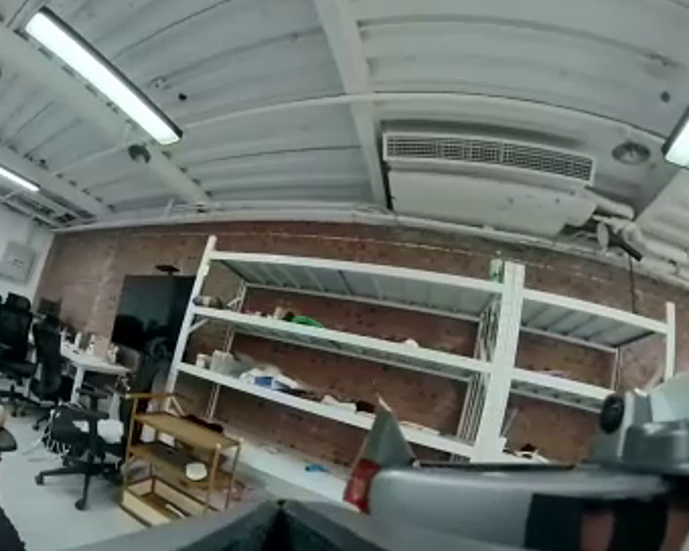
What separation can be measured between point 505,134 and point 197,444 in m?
2.58

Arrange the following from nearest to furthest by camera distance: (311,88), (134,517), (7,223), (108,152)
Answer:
(134,517), (311,88), (108,152), (7,223)

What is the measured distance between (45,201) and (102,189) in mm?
1163

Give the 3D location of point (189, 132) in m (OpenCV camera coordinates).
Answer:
(-1.247, -1.287, 2.412)

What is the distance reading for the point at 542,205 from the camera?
1.95 metres

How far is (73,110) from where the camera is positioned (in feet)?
5.99

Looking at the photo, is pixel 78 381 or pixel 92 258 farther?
pixel 92 258

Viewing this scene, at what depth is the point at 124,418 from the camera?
1.43 meters

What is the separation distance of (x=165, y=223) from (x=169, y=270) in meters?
1.13

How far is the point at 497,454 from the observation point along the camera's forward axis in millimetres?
1341

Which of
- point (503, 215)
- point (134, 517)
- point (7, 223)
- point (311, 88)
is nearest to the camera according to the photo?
point (134, 517)

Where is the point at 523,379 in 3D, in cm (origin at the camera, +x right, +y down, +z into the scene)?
(89.6, 46.1, 139.1)

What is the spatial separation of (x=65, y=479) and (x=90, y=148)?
10.471 ft

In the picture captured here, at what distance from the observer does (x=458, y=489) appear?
0.09m

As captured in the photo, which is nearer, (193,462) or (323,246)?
(193,462)

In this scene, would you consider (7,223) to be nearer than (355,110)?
No

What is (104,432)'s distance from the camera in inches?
50.19

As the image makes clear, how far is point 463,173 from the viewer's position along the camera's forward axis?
6.556 ft

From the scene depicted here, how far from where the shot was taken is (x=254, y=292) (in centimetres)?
260.7

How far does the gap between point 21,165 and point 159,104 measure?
2499 millimetres

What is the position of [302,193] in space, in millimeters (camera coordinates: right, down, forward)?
(-394, -825, 3107)

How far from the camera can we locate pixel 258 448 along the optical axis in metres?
1.73

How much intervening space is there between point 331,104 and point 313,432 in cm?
232.5
